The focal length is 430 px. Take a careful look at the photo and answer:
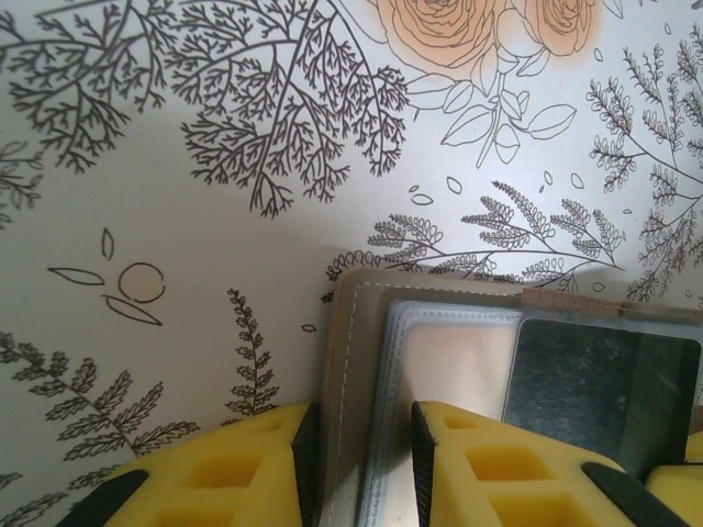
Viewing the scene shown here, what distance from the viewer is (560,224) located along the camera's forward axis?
0.126 m

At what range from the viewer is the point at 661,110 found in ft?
0.470

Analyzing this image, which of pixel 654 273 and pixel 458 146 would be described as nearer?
pixel 458 146

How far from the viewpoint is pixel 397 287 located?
0.311 feet

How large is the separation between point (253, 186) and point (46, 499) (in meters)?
0.064

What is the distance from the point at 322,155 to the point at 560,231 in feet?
0.259

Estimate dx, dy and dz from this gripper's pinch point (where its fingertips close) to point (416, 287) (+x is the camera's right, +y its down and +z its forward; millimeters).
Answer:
(12, -29, 3)

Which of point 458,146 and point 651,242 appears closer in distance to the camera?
point 458,146

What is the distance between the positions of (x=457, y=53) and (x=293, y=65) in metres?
0.042

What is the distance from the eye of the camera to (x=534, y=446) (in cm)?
6.8

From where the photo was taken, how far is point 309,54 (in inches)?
3.27

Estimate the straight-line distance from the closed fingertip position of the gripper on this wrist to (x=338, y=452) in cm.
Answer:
0.9

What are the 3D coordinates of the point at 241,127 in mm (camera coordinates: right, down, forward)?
(-21, -25, 79)

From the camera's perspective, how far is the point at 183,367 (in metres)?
0.080

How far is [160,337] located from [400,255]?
0.175 feet

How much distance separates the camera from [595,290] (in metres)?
0.139

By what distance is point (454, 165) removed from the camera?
0.104 m

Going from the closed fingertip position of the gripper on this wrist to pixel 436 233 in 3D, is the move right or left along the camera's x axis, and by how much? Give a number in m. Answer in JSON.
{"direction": "right", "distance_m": 0.018}

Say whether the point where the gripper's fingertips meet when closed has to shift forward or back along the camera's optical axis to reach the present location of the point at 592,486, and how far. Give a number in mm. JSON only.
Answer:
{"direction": "back", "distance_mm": 37}

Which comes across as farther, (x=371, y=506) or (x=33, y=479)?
(x=371, y=506)

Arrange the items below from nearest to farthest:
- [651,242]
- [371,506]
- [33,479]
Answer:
[33,479] < [371,506] < [651,242]

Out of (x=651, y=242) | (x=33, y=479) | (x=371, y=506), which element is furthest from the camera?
(x=651, y=242)

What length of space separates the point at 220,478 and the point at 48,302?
40 mm

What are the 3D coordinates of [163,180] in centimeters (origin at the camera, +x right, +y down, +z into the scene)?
(-3.3, -1.5, 7.4)

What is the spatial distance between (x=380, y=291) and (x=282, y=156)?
3.5cm

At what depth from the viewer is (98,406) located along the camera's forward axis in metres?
0.074

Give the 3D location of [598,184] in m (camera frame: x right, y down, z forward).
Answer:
(0.075, -0.025, 0.132)
